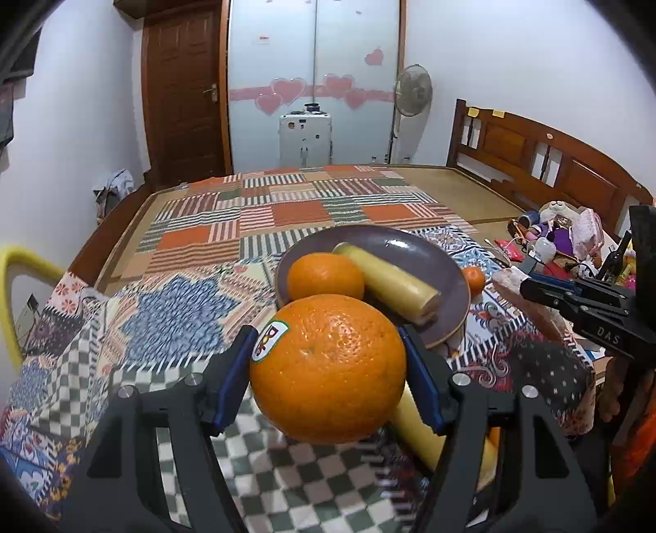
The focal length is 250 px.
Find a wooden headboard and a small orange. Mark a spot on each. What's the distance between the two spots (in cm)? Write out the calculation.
Wooden headboard: pixel (509, 143), depth: about 102.9 cm
Small orange: pixel (320, 272), depth: about 19.1 cm
Difference in the image plane: about 123.4 cm
Depth difference = 102.9 - 19.1 = 83.8 cm
Total distance = sqrt(difference in the image plane^2 + depth difference^2) = sqrt(123.4^2 + 83.8^2) = 149.2 cm
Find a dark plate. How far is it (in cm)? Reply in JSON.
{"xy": [420, 258], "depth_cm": 27.9}
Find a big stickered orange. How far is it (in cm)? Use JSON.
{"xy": [329, 359], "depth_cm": 8.1}
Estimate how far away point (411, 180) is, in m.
1.182
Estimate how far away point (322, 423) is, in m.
0.074
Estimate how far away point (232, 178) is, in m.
1.127
